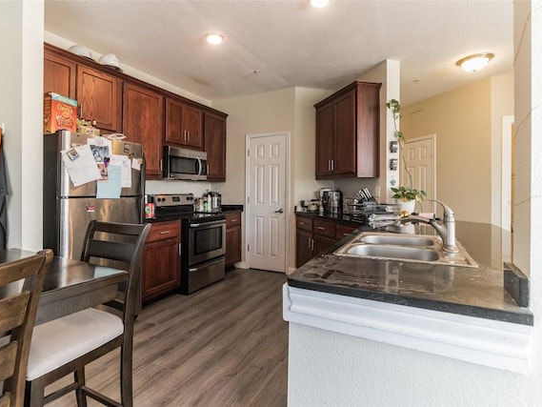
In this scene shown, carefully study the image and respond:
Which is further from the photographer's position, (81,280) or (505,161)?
(505,161)

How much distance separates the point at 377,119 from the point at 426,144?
1689 mm

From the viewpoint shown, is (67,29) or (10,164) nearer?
(10,164)

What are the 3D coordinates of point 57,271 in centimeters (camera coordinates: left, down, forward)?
(90, 29, 125)

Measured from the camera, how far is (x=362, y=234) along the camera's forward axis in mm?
1882

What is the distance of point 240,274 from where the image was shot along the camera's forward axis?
13.9 feet

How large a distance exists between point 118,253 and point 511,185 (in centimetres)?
448

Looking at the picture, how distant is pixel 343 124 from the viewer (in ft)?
12.1

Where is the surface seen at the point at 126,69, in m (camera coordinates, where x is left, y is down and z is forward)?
(1.66, -1.54, 3.42)

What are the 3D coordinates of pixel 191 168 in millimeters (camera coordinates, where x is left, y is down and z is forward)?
(1039, -462, 3943)

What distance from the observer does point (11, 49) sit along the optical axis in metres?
1.91

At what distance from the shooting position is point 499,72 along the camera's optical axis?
3.84 meters

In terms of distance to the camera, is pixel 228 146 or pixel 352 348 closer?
pixel 352 348

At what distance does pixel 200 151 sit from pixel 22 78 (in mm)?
2375

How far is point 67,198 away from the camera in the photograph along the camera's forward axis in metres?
2.19

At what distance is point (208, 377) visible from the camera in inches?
73.0

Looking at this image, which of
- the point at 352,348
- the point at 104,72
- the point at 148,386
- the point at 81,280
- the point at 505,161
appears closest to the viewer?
the point at 352,348

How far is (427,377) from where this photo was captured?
74cm

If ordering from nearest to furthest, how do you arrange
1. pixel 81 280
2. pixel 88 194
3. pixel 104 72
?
pixel 81 280 < pixel 88 194 < pixel 104 72

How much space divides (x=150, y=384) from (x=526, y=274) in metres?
1.90

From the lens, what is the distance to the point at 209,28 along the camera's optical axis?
2.66 metres

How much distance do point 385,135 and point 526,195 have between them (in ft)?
9.71

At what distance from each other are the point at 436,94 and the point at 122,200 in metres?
4.52
